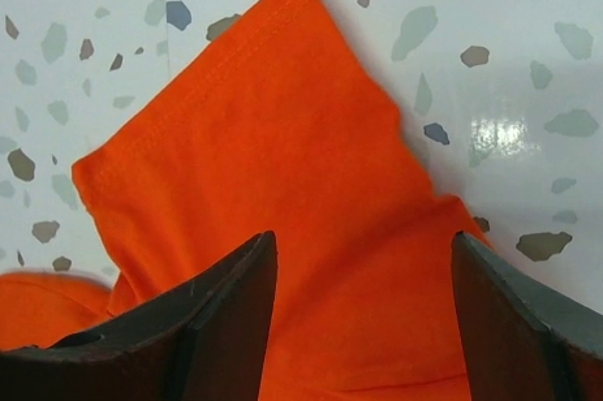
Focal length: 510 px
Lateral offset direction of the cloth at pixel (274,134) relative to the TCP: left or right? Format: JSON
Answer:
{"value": "left"}
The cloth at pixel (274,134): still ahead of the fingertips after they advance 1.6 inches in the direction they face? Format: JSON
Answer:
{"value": true}
